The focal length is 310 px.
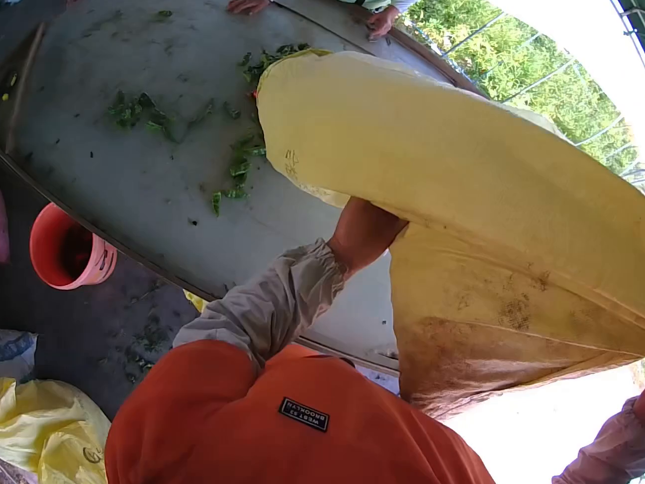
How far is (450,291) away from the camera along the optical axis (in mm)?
322

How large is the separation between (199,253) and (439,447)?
57.3cm

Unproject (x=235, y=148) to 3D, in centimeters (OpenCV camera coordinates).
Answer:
(-21.7, -22.6, 70.2)

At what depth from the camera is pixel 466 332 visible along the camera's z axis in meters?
0.31

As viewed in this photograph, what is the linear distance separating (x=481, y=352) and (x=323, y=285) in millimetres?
221

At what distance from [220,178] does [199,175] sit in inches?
1.99

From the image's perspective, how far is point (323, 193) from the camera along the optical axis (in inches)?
24.52

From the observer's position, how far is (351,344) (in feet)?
2.34

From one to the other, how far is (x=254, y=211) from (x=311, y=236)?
144 millimetres

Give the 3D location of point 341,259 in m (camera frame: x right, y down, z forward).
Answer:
(0.027, 0.024, 0.427)

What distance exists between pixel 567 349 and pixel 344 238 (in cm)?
32.2

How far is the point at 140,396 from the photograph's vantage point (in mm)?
190

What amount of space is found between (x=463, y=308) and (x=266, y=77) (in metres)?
0.67

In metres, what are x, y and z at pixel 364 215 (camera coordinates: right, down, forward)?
(0.059, -0.037, 0.427)

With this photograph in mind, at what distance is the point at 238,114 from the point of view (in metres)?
0.72

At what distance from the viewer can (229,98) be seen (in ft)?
2.35

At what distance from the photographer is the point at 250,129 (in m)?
0.73

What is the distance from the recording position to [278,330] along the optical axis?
1.238 feet
